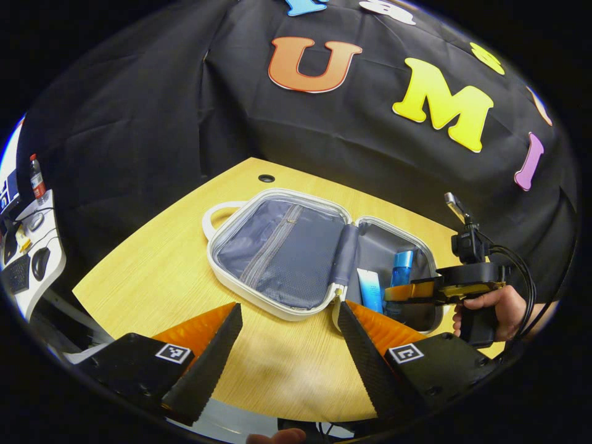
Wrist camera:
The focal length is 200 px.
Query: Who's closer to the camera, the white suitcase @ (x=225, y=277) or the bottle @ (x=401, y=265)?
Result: white suitcase
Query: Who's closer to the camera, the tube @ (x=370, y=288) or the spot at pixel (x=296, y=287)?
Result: spot at pixel (x=296, y=287)
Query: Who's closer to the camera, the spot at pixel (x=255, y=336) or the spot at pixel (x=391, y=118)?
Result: spot at pixel (x=255, y=336)
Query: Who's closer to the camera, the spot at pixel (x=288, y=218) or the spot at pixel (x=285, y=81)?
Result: spot at pixel (x=288, y=218)
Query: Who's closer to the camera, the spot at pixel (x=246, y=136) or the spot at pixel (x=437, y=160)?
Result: spot at pixel (x=437, y=160)
